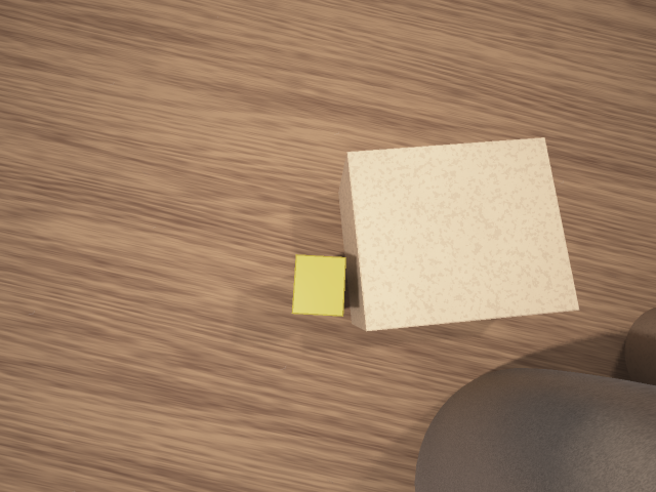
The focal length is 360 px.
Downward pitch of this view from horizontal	80 deg
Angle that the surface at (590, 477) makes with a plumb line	0 deg
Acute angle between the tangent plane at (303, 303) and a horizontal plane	0 deg
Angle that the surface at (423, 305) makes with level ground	0 deg
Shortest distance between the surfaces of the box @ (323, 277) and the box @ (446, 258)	0.010 metres
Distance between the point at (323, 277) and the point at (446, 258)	0.086 metres
